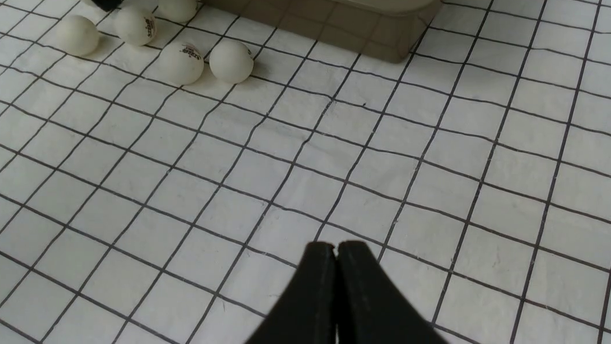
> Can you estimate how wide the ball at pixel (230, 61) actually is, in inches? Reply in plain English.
Width-wise, the ball at pixel (230, 61) comes in at 1.6 inches.
